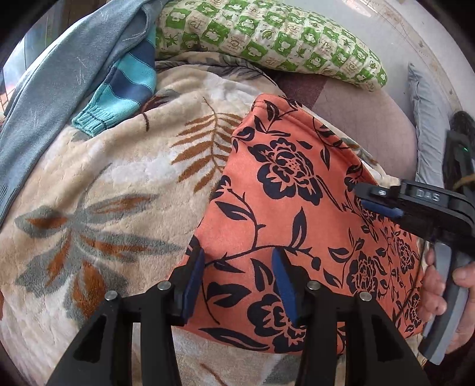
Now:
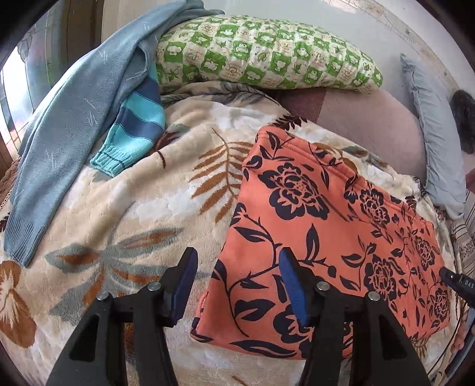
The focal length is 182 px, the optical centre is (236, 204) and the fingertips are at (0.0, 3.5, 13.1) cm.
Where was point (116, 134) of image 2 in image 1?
[103, 93]
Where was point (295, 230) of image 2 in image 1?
[282, 212]
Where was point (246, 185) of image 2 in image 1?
[234, 156]
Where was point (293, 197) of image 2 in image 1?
[284, 174]
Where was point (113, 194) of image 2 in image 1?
[90, 154]
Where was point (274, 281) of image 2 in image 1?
[251, 266]
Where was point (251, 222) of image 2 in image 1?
[235, 197]
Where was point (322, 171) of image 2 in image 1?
[323, 150]
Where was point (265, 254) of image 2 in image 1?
[245, 235]
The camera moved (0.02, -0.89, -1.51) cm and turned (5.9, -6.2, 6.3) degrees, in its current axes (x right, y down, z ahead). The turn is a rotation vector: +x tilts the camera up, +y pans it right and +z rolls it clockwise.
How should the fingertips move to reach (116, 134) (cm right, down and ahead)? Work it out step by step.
Match in image 1: (103, 93)
Lens distortion: too large to triangulate
Depth by eye ≈ 21.1 cm
Right of the camera ≈ -17.7 cm
Down from the camera ≈ -10.3 cm
Offset = (right, down, depth) − fingertips = (-17.7, -10.3, 21.1) − (0.0, 3.5, 13.1) = (-17.7, -13.8, 8.0) cm
Is that point where the fingertips would close? no
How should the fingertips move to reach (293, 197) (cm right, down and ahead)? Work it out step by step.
Match in image 1: (284, 174)
Lens distortion: small
Corrected for the turn = (284, 174) rotated by (-5.9, 6.2, -6.3) degrees = (302, 186)
Shift in y = 186 − 197 = -11 px
Pixels from centre = 186 − 204 = -18 px
Depth = (focal length × move down − pixels from centre × move ahead) ÷ shift = (182 × (-0.89) − (-18) × (-1.51)) ÷ (-11) = (-161.98 − 27.18) ÷ (-11) = -189.16 ÷ (-11) = 17.2 cm
Right of the camera ≈ 5.6 cm
Down from the camera ≈ -0.7 cm
Offset = (right, down, depth) − fingertips = (5.6, -0.7, 17.2) − (0.0, 3.5, 13.1) = (5.6, -4.2, 4.1) cm
Is that point where the fingertips would close? no
